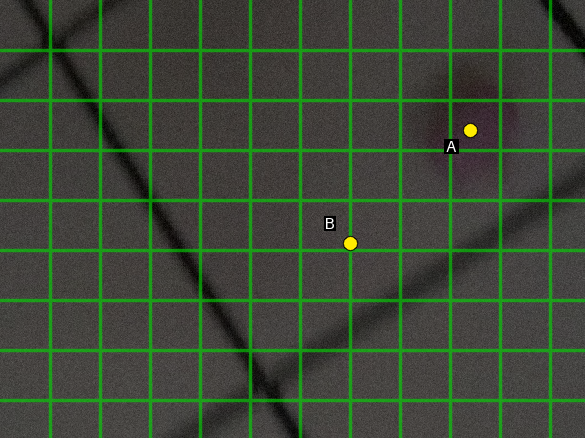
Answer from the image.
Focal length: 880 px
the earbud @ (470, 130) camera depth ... 0.190 metres
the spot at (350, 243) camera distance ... 0.198 metres
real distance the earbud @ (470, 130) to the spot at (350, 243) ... 0.036 metres
